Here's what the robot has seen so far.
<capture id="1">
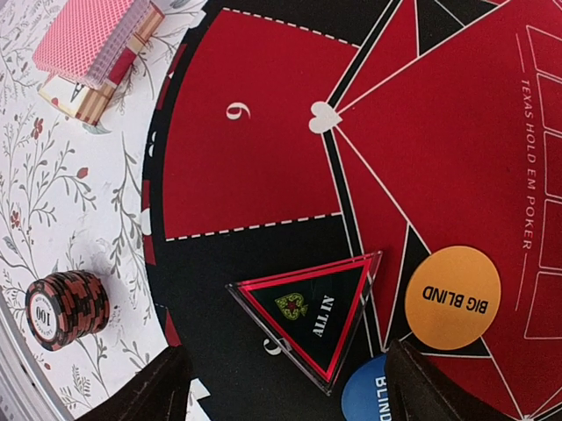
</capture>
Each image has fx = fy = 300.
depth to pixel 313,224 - 0.133 m
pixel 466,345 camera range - 0.115 m
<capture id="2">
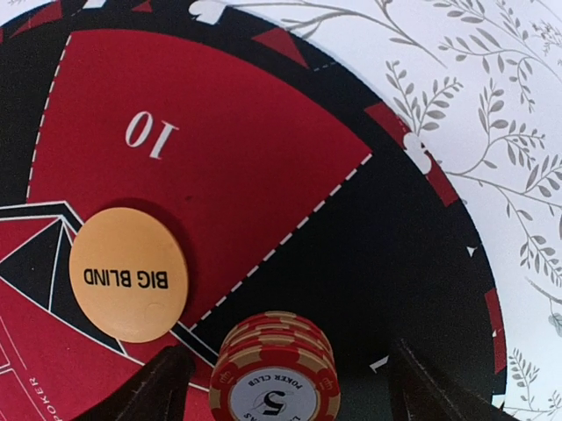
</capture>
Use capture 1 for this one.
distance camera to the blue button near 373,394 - 0.116 m
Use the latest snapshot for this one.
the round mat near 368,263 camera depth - 0.098 m
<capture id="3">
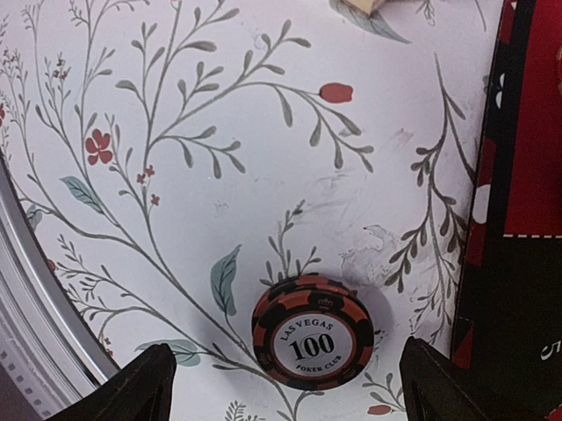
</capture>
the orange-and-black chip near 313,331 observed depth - 0.090 m
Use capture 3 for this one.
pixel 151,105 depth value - 0.102 m
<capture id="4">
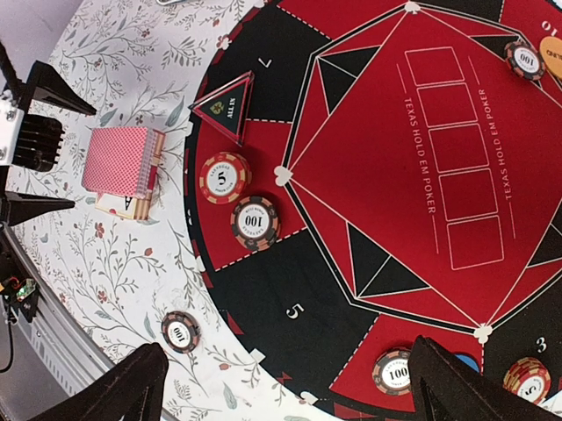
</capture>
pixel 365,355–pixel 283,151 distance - 0.178 m
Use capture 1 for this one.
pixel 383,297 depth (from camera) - 0.125 m
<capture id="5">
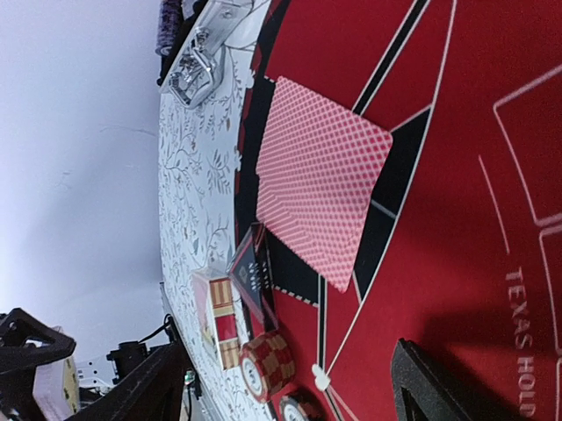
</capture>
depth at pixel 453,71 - 0.075 m
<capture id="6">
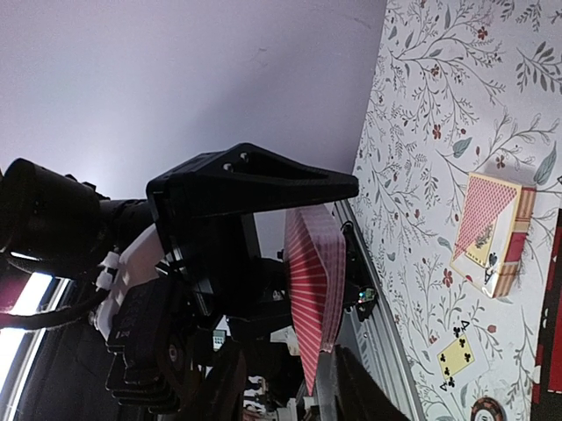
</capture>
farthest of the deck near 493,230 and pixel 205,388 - the deck near 493,230
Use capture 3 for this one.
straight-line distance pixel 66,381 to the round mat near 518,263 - 0.248 m
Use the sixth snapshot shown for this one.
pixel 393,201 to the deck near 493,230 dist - 0.223 m
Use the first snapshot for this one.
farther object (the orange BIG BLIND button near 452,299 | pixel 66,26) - pixel 66,26
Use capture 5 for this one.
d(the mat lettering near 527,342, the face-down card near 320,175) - 0.106 m
